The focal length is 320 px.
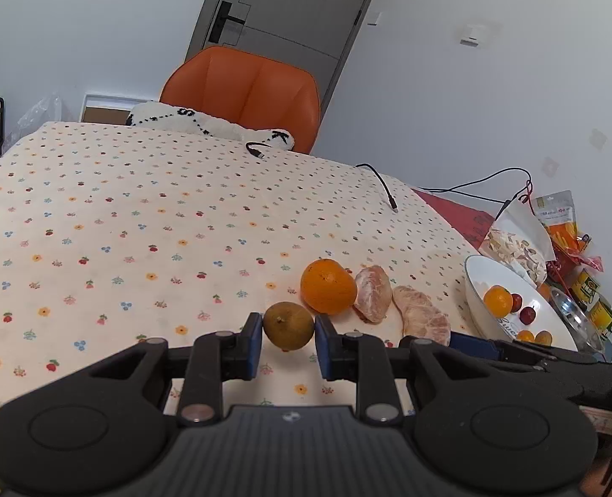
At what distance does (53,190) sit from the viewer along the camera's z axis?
22.0 centimetres

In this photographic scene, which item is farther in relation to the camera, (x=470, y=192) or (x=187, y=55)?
(x=187, y=55)

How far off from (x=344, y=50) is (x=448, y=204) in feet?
4.486

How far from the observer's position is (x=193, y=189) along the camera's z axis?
1.047 feet

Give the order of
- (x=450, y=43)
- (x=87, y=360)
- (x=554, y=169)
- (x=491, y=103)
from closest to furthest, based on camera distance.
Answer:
1. (x=87, y=360)
2. (x=554, y=169)
3. (x=491, y=103)
4. (x=450, y=43)

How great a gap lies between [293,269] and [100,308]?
0.517 ft

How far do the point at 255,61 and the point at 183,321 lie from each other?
3.035 ft

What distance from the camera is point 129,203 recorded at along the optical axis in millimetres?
254

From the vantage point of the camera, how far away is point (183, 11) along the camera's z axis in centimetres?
113.5

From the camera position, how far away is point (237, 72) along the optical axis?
2.731ft

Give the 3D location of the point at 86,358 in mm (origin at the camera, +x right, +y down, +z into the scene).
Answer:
(-115, 59, 129)

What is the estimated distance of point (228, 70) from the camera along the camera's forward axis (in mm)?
820

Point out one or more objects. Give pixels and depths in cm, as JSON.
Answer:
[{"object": "table", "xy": [104, 217], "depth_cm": 22.4}, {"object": "brownish-green fruit", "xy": [288, 325], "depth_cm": 14.9}, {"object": "orange chair", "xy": [243, 91], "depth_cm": 86.0}]

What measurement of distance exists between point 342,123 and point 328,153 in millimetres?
195

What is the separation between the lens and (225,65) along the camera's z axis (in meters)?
0.813

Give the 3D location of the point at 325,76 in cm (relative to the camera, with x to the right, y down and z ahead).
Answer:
(12.8, -102.0, 167.2)

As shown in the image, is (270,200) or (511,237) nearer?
(270,200)

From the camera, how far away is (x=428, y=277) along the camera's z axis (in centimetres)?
35.3
